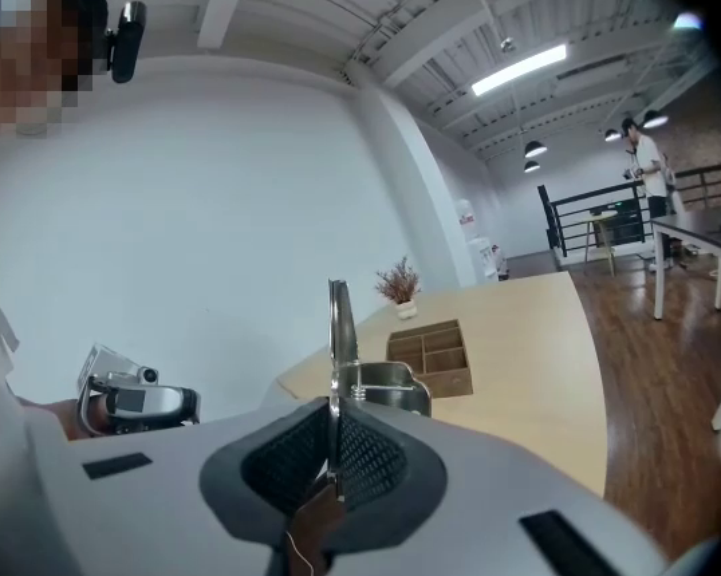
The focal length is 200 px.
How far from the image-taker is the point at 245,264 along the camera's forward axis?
2.567ft

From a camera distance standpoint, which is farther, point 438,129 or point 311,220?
point 438,129

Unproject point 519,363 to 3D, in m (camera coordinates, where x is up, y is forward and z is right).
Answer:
(-0.172, 0.405, 0.379)

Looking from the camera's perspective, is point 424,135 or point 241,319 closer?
point 241,319

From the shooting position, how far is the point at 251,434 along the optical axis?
0.064 metres

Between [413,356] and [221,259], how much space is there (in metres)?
0.796

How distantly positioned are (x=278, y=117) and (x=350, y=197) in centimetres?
69.0

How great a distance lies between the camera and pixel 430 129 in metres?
2.698

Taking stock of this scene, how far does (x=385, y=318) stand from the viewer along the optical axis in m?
1.095

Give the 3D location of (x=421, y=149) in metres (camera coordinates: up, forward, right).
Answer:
(1.230, 1.610, 0.566)

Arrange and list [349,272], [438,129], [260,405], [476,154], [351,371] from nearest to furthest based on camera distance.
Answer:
[351,371] → [260,405] → [349,272] → [438,129] → [476,154]

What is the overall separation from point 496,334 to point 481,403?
0.281m

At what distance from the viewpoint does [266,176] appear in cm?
88.9

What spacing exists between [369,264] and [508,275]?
9.655ft

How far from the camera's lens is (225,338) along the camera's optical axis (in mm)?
684

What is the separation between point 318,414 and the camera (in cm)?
9.0

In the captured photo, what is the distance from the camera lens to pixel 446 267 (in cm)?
162.8

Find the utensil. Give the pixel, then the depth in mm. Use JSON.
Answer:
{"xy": [337, 343], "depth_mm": 120}
